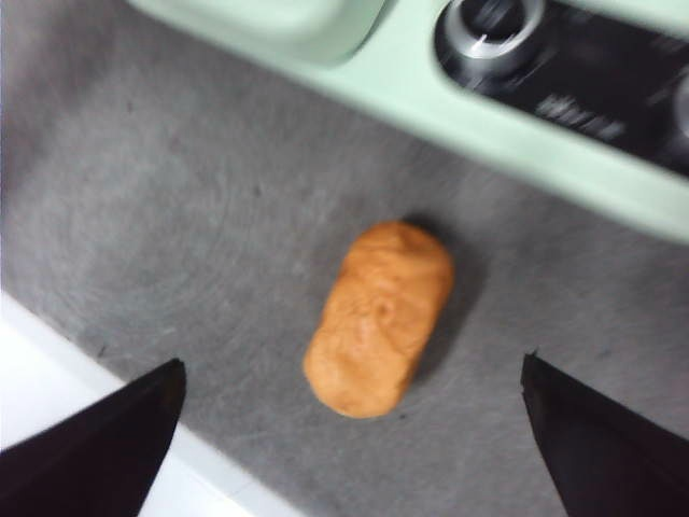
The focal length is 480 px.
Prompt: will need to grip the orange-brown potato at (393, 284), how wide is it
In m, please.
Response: 0.05 m

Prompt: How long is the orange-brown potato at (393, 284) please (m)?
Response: 0.09 m

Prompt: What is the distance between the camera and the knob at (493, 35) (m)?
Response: 0.18 m

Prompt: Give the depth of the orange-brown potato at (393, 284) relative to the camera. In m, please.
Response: 0.21 m

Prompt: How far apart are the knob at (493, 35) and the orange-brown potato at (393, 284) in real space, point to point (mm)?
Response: 104 mm

